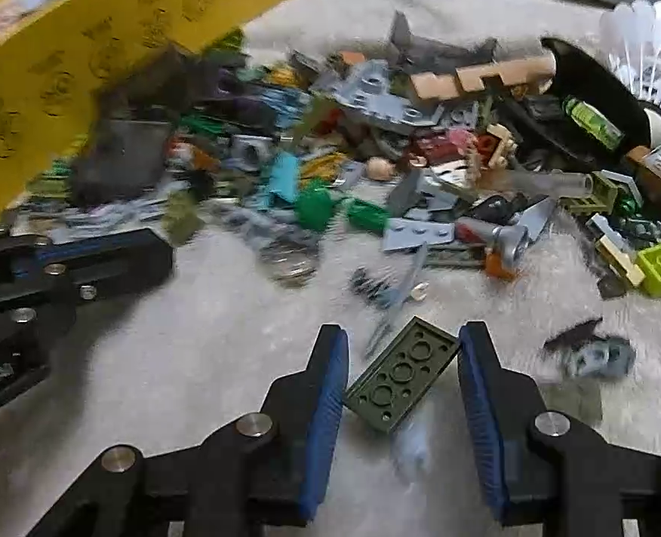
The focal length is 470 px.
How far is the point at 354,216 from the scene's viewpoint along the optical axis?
0.171m

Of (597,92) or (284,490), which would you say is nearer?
(284,490)

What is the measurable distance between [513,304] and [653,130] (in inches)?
3.71

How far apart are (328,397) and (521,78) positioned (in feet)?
0.563

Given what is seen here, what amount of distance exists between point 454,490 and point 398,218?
0.318 feet

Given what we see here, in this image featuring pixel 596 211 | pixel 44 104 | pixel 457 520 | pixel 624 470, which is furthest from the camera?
pixel 44 104

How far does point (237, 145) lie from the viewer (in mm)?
204

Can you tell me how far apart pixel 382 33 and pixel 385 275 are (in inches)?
7.47

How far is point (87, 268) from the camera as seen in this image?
0.142m

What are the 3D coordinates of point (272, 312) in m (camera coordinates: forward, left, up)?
(0.157, 0.020, -0.015)

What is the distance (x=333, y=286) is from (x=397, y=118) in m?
0.074

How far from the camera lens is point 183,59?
8.85 inches

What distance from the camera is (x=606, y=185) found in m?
0.145

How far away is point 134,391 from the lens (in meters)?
0.144

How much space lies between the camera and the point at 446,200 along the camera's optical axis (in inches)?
6.52

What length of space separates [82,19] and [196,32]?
3.91 inches

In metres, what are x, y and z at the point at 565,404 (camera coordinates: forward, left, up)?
(0.112, -0.063, -0.040)

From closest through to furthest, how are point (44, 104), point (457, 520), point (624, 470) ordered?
point (624, 470) < point (457, 520) < point (44, 104)

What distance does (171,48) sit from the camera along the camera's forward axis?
22.3cm

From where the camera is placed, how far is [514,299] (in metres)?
0.143

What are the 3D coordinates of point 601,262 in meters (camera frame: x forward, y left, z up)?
(0.145, -0.096, 0.000)

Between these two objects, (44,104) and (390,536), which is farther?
(44,104)
